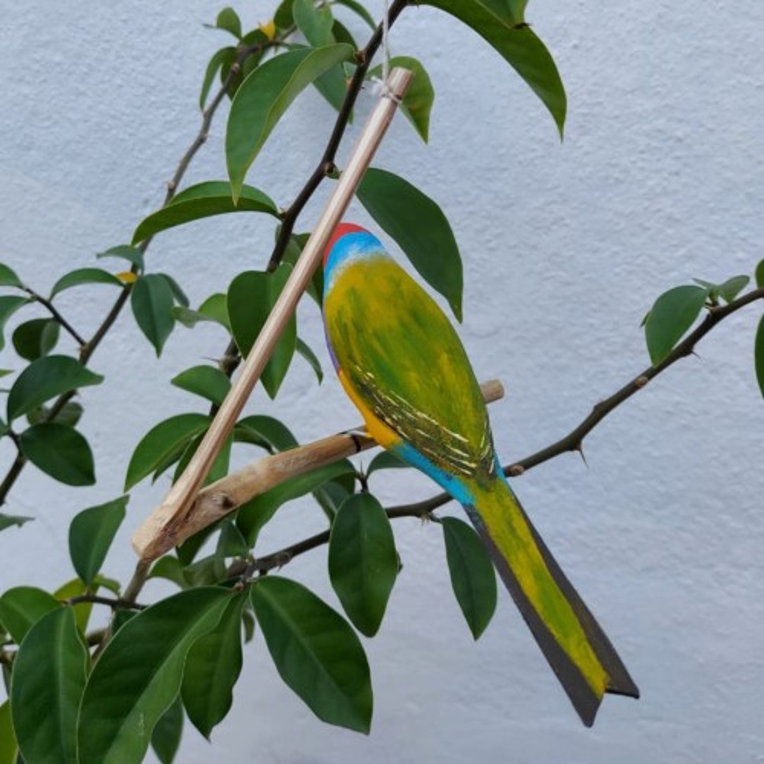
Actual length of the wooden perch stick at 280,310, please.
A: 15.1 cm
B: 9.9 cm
A
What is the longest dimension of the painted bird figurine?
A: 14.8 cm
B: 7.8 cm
A
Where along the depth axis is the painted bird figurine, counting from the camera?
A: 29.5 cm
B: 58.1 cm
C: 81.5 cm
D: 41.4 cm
D
